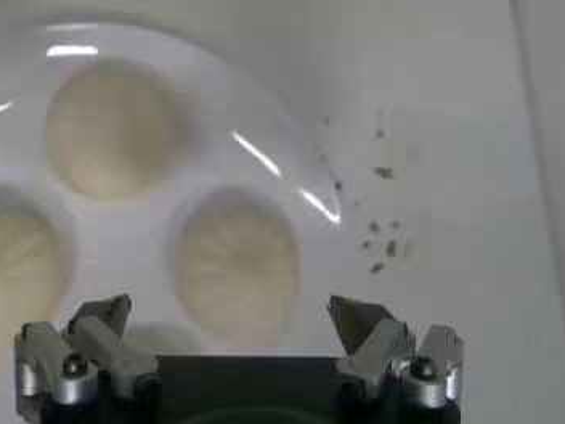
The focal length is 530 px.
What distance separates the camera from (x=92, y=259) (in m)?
0.315

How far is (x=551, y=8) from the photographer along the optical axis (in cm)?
48.4

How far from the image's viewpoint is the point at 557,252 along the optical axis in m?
0.471

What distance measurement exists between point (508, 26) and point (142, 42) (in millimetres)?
344

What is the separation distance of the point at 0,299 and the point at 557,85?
0.461m

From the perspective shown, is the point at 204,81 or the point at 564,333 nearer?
the point at 204,81

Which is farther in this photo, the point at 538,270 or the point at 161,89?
the point at 538,270

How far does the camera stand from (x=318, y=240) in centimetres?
37.3

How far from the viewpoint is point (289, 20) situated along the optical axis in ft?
1.337

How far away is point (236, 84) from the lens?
35.3 cm

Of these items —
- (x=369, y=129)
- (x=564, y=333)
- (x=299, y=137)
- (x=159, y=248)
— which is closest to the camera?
(x=159, y=248)

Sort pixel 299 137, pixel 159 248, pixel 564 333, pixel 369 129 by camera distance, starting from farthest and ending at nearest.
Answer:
pixel 564 333 → pixel 369 129 → pixel 299 137 → pixel 159 248

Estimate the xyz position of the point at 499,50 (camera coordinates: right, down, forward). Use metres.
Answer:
(0.189, -0.143, 0.493)

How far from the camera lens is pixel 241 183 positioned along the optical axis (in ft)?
1.177

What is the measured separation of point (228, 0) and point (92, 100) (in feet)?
0.446

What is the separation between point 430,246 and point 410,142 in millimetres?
82

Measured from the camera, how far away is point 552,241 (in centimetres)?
47.3

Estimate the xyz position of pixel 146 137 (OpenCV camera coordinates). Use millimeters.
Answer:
(-89, -49, 336)

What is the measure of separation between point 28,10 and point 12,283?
17.9 cm

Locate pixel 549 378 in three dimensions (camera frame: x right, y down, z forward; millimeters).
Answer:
(203, 128, 450)

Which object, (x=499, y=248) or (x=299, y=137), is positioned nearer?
(x=299, y=137)

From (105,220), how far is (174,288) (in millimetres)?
61

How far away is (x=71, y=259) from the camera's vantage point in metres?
0.311
